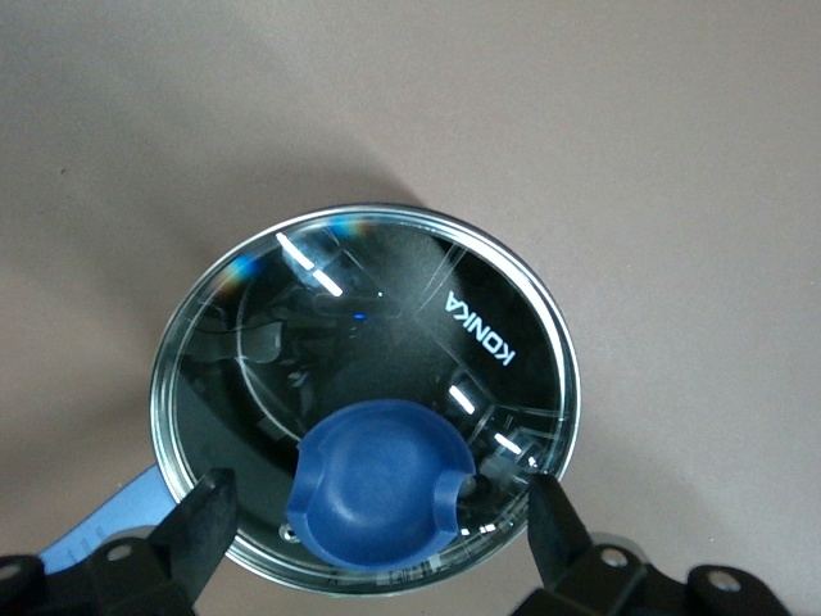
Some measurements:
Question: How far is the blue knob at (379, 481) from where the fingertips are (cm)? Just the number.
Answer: 1.2

